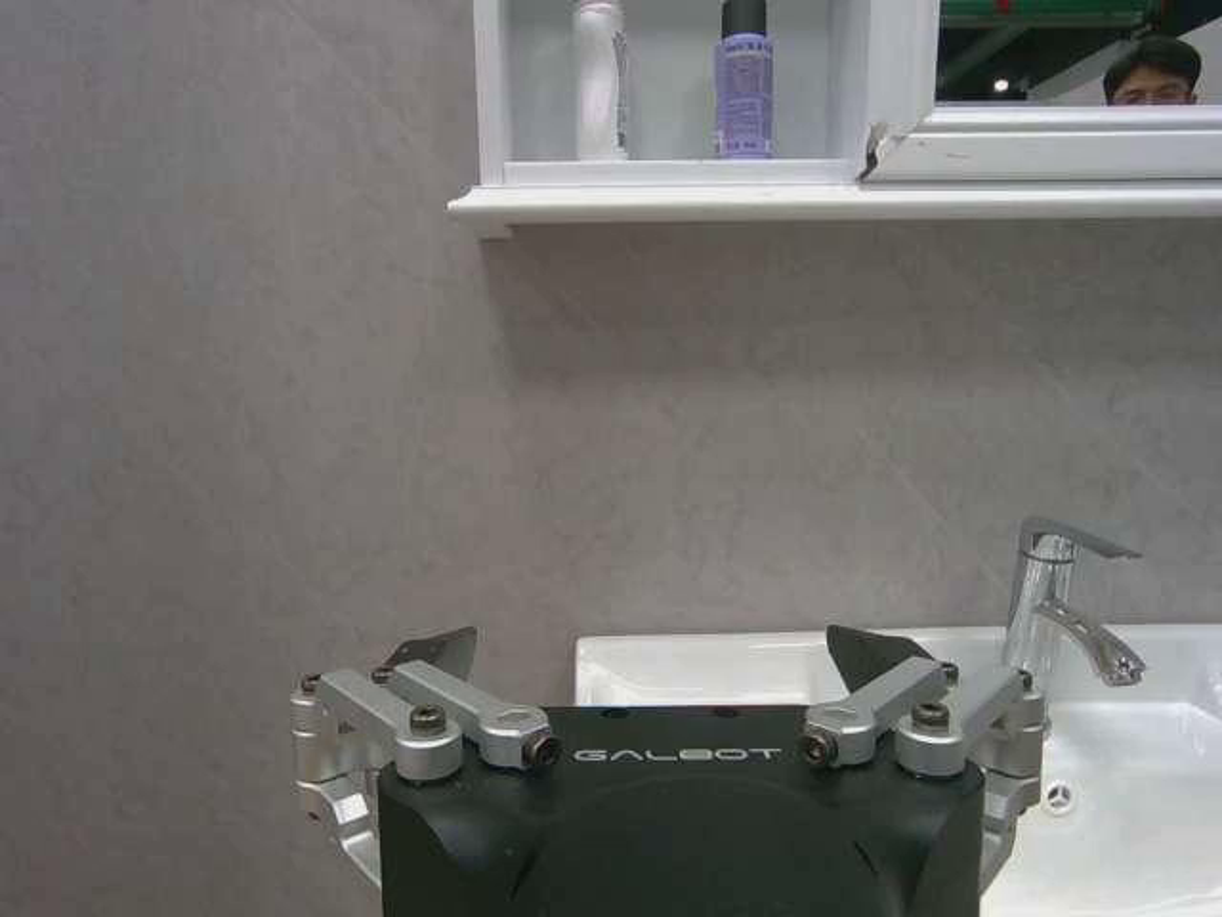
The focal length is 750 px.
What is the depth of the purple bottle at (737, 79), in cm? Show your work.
Real size ≈ 4.1 cm
Edge pixels: (716, 79), (772, 79)
Size in pixels = 772 − 716 = 56 px
Depth = focal length × real size ÷ size in pixels = 750 × 4.1 ÷ 56 = 54.9 cm
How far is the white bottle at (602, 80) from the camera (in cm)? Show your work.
Real size ≈ 3.7 cm
Edge pixels: (577, 80), (627, 80)
Size in pixels = 627 − 577 = 50 px
Depth = focal length × real size ÷ size in pixels = 750 × 3.7 ÷ 50 = 55.5 cm
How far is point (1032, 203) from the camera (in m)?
0.533
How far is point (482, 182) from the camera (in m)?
0.551
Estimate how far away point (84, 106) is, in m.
0.634
